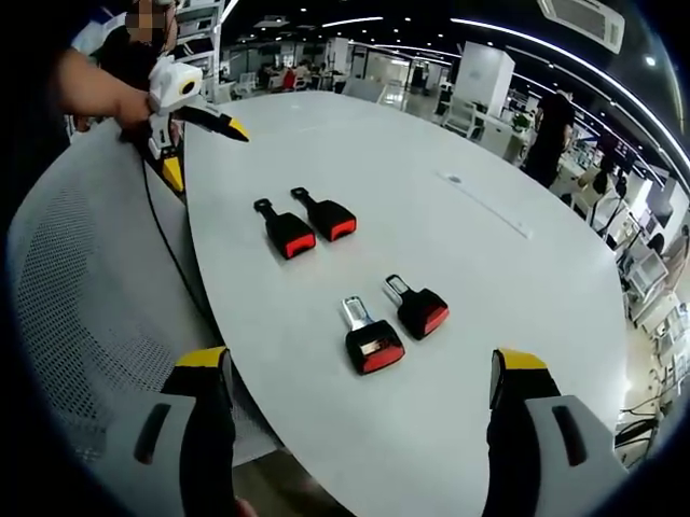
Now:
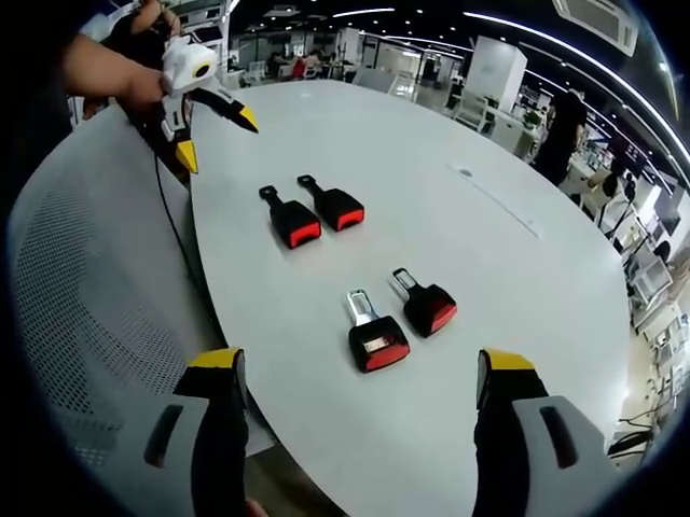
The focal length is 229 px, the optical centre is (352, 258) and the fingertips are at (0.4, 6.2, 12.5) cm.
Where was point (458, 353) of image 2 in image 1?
[453, 354]
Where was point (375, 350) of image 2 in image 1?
[371, 353]
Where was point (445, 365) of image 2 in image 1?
[440, 365]
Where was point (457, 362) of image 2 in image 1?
[452, 362]
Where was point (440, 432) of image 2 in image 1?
[436, 432]
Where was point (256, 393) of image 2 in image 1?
[258, 400]
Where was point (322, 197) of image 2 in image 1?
[316, 209]
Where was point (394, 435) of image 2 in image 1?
[392, 435]
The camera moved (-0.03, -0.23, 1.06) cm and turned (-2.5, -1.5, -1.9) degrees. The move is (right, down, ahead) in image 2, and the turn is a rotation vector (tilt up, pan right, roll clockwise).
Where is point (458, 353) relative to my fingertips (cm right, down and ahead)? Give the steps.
Match in image 1: (453, 354)
Lens distortion: too large to triangulate
Depth: about 22.6 cm
Right of the camera: about 12.1 cm
Down from the camera: about 11.0 cm
From the fingertips = (right, down, depth) - fingertips = (12.1, 11.0, 22.6) - (0.4, 6.2, 12.5) = (11.7, 4.8, 10.1) cm
If I closed now, would that point be between the fingertips? no
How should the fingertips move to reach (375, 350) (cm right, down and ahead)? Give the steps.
Match in image 1: (371, 353)
Lens distortion: small
With the camera's turn undone = (371, 353) rotated by (2.5, 1.5, 1.9) degrees = (374, 342)
Disparity in y = 342 - 350 = -8 px, too small to triangulate
Depth: about 20.0 cm
Right of the camera: about 2.1 cm
Down from the camera: about 8.6 cm
From the fingertips = (right, down, depth) - fingertips = (2.1, 8.6, 20.0) - (0.4, 6.2, 12.5) = (1.7, 2.4, 7.5) cm
If I closed now, would that point be between the fingertips? no
